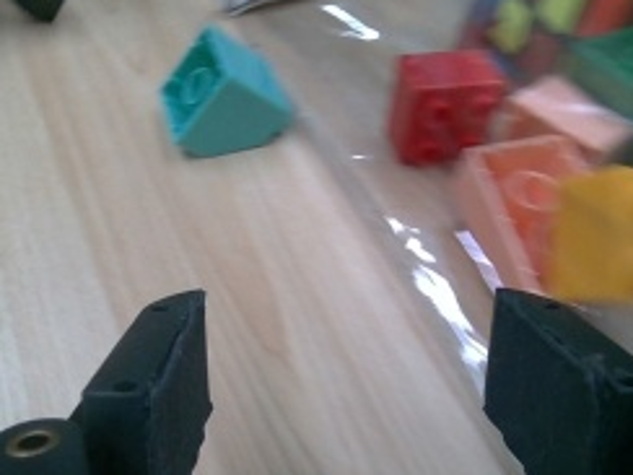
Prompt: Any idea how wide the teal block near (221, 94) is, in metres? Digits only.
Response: 0.043

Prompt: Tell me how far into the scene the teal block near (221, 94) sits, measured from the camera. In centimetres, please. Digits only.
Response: 18.3

